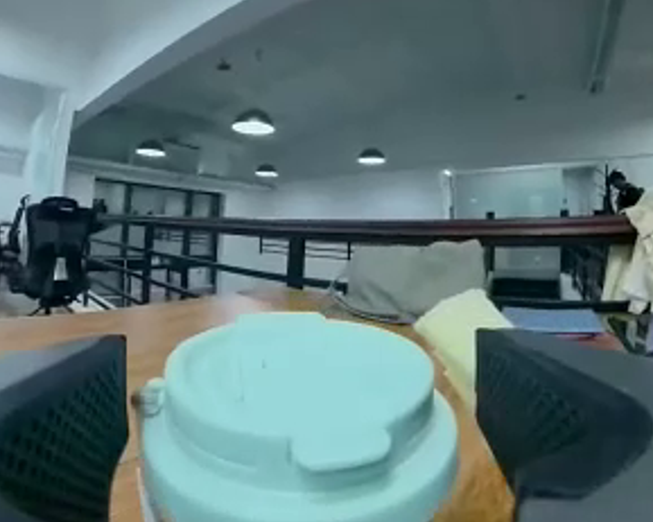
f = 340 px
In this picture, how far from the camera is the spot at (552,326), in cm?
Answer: 64.5 centimeters.
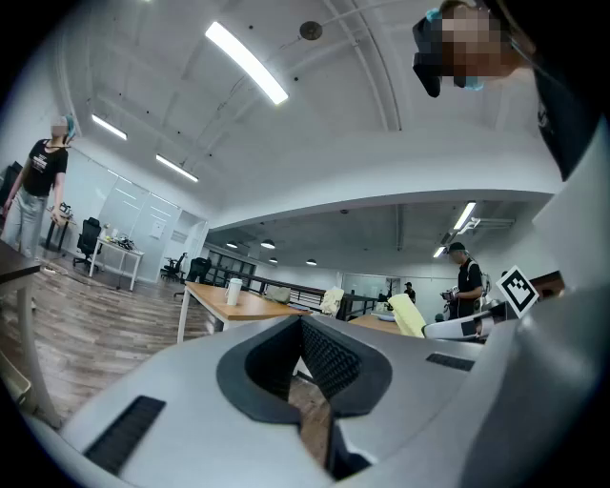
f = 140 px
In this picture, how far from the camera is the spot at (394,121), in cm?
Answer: 155.8 centimeters.
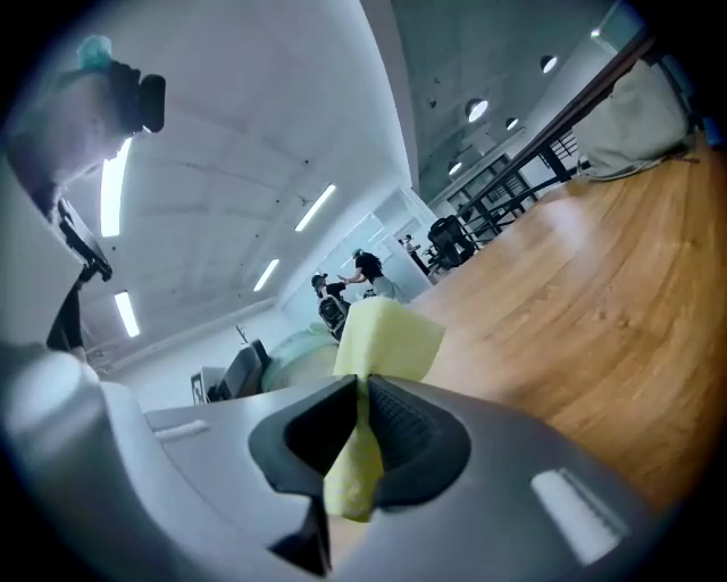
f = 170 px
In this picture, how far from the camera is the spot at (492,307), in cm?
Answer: 30.0 centimeters.
